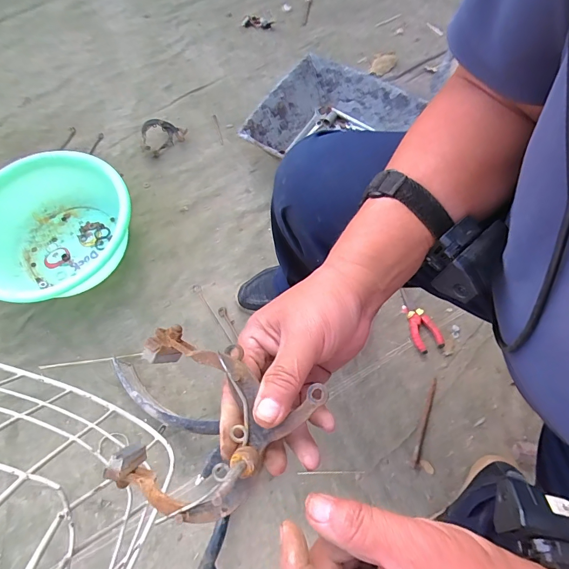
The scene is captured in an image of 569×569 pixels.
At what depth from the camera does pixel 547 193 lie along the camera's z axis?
21.4cm

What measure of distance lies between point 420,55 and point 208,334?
3.087ft

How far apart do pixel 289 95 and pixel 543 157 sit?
0.801m

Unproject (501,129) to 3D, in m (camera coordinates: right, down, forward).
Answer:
(0.159, -0.113, 0.274)

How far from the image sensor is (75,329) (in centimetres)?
81.2

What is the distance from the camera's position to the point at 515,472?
23.91 inches

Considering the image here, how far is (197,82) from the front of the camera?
104.0 cm

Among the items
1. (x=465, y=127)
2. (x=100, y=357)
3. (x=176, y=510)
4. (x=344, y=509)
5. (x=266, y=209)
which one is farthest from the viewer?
(x=266, y=209)

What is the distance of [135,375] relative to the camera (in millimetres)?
759

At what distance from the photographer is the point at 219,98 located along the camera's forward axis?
39.72 inches

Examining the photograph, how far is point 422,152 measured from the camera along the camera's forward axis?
0.935ft

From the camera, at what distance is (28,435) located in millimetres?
730

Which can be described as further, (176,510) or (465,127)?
(465,127)

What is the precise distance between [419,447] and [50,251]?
35.36 inches

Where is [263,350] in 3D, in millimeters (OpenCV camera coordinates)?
(-15, 46, 259)

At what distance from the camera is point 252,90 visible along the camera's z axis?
1018 millimetres

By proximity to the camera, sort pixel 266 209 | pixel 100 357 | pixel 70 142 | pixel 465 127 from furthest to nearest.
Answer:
pixel 70 142 → pixel 266 209 → pixel 100 357 → pixel 465 127

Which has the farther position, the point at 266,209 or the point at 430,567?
the point at 266,209

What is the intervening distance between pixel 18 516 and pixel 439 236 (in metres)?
0.843

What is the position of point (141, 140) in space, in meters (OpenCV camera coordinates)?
(-0.369, -0.373, 0.965)

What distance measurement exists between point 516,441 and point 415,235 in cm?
59.7

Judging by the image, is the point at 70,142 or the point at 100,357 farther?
the point at 70,142

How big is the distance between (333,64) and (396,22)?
35.8cm
